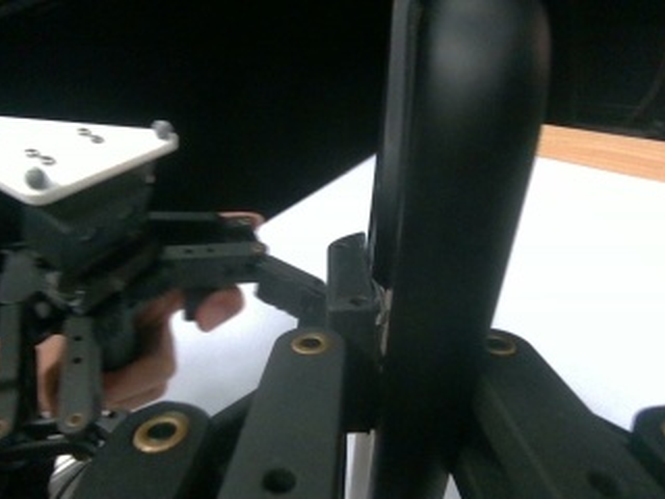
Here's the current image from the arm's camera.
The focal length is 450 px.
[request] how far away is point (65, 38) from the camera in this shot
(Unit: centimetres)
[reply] I'd estimate 86.0 centimetres.
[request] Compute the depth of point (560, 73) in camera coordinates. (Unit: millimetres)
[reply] Roughly 1362 millimetres from the viewpoint.
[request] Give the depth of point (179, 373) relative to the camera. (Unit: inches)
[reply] That's 15.3 inches.
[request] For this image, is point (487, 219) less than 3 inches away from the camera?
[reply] Yes.
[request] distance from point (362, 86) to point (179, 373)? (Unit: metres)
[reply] 1.107 metres
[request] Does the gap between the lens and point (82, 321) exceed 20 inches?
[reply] No.
